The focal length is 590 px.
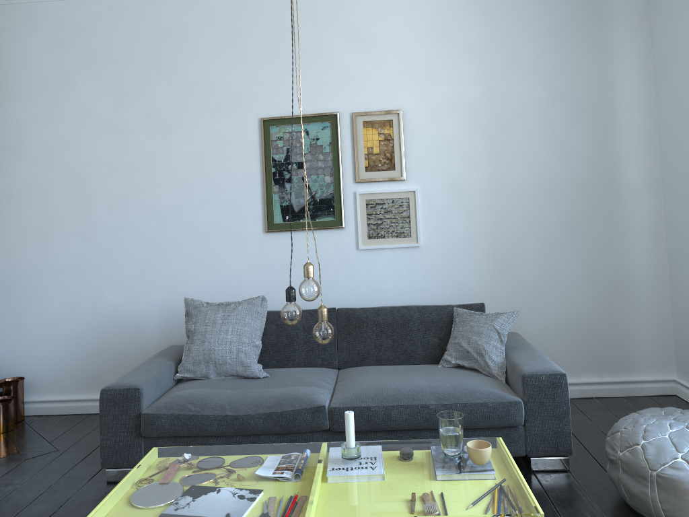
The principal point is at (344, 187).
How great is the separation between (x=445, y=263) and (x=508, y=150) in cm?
90

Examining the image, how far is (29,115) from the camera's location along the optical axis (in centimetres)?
432

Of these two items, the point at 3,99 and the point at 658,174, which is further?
the point at 3,99

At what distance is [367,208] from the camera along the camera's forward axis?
415 centimetres

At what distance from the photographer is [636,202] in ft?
13.3

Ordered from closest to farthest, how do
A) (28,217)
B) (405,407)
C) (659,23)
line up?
(405,407)
(659,23)
(28,217)

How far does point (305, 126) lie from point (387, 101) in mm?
609

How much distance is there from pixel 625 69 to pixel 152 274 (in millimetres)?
3614

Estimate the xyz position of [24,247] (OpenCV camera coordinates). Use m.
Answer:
(-2.31, 0.43, 4.28)

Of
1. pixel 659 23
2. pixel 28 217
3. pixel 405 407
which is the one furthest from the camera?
pixel 28 217

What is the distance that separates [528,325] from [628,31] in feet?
7.05

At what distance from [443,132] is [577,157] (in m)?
0.94

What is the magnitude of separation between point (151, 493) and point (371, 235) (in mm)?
8408

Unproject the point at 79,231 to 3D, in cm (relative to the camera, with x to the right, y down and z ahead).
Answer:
(-190, 32, 426)

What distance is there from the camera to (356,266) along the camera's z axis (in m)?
4.14

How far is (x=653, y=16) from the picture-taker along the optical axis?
406cm

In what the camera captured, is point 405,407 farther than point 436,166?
No

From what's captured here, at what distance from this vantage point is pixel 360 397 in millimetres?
3009

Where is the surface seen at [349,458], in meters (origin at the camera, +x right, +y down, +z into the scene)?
(0.02, 0.99, 2.18)

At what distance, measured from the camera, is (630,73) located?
162 inches

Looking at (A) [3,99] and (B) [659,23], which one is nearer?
(B) [659,23]

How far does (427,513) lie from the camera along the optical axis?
10291 millimetres

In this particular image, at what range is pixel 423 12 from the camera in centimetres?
420
